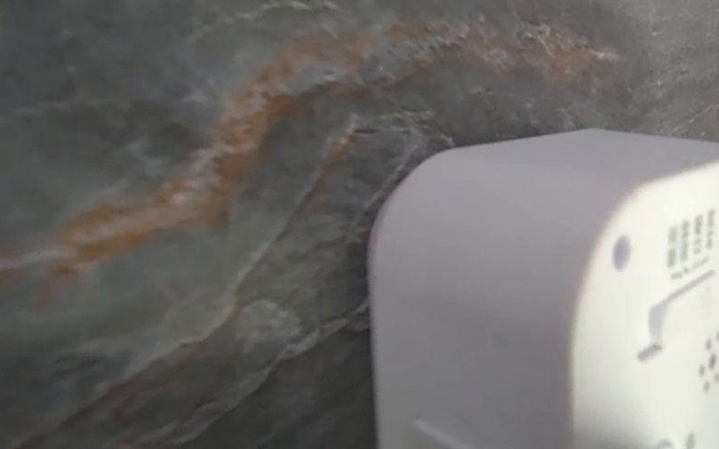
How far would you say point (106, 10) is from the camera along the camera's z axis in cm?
8.2

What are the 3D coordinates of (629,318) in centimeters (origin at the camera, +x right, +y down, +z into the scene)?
(3.4, 1.1, 7.3)

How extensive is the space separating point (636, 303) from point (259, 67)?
6.1 cm

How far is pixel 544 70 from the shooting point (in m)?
0.13

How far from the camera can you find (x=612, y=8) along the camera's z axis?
0.14m

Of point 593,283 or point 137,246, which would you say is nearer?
point 593,283

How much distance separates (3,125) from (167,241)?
2.1cm

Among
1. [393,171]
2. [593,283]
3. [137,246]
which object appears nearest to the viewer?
[593,283]

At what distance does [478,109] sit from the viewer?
0.12 meters

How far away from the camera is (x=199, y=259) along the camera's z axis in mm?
93

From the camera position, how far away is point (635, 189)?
72 millimetres

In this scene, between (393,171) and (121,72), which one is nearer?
(121,72)

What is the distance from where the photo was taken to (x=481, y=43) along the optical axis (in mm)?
116

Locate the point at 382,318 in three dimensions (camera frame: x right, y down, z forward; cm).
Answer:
(0.5, 1.4, 10.3)

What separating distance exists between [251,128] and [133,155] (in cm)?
1.5

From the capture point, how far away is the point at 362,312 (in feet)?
0.36

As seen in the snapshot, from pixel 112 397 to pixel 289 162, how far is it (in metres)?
0.04

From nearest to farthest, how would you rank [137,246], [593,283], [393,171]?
1. [593,283]
2. [137,246]
3. [393,171]

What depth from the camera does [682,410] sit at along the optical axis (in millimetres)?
86

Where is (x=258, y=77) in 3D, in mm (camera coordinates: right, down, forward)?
(-13, -20, 93)

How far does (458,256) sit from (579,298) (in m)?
0.02

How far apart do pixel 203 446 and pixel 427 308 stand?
3.6 centimetres

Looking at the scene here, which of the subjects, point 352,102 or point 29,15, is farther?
point 352,102
